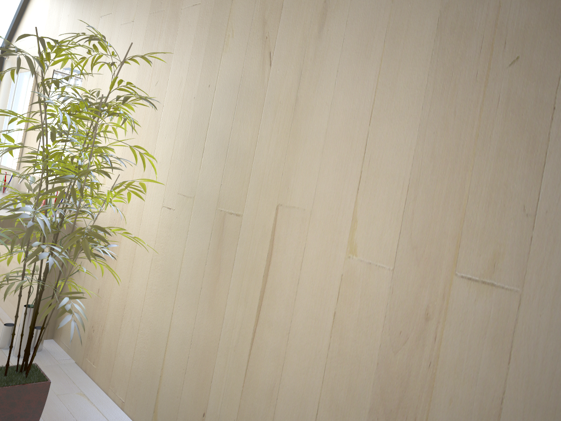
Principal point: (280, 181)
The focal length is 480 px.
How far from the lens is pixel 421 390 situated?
4.40ft

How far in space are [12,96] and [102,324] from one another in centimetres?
288

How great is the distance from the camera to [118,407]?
244 cm

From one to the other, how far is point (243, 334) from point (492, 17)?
139 cm

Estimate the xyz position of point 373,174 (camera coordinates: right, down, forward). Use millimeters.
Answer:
(300, -24, 1560)

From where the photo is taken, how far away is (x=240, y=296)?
192cm

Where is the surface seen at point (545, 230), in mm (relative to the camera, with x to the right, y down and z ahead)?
(645, 119, 1179)

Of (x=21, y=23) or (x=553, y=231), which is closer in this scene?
(x=553, y=231)

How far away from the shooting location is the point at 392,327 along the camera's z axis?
1.43 m

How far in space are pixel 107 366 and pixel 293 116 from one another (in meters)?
1.74

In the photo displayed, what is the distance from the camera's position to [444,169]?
4.56ft

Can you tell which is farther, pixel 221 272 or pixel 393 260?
pixel 221 272

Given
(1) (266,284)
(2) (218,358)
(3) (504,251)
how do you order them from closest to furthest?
(3) (504,251) < (1) (266,284) < (2) (218,358)

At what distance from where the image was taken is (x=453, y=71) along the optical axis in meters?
1.41

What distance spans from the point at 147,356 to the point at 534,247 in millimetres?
1834

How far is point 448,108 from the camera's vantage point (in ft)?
4.62

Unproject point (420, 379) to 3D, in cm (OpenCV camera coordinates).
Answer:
(39, 55, 135)

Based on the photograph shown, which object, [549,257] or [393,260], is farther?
[393,260]

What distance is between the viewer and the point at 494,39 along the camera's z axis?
134 cm

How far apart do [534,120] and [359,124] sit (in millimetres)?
551

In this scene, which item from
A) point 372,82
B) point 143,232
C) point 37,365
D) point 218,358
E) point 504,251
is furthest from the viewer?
point 143,232

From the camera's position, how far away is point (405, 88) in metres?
1.52

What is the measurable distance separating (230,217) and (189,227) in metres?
0.30
